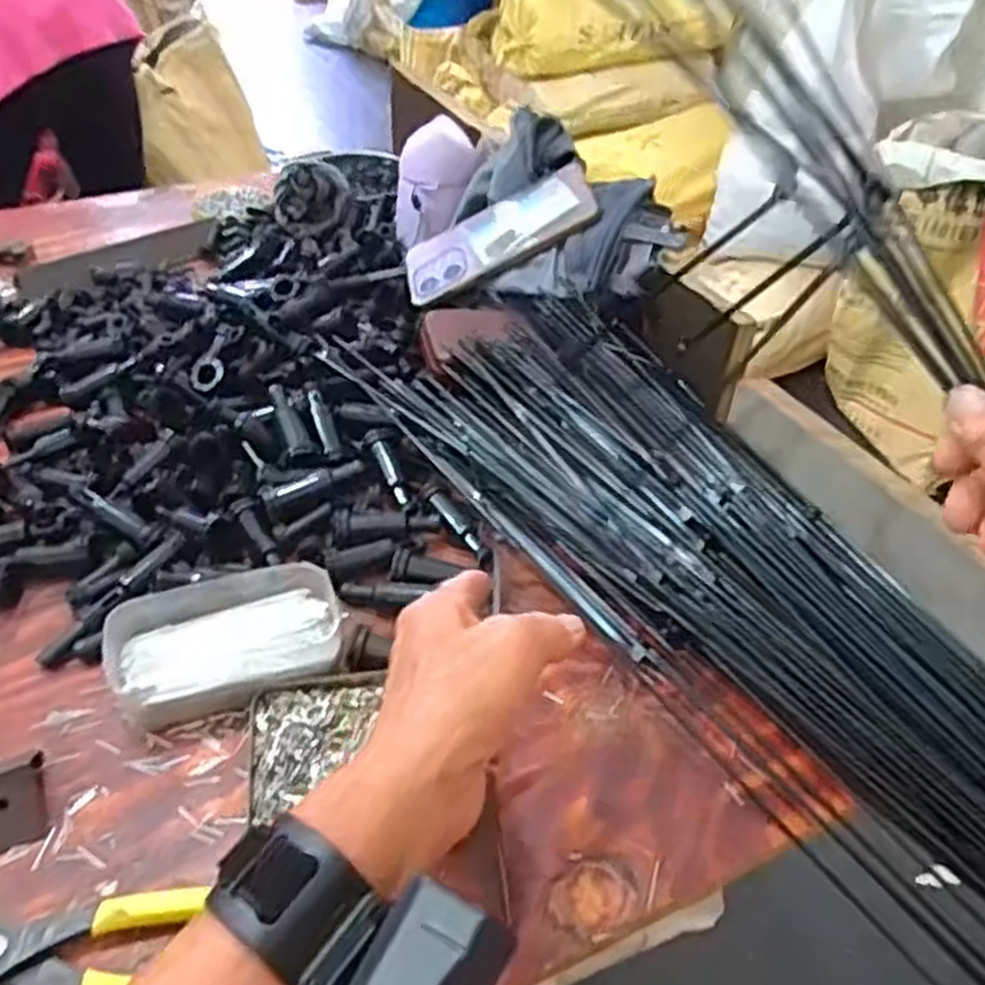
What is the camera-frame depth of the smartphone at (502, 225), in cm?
70.0
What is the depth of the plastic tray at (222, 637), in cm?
47.8
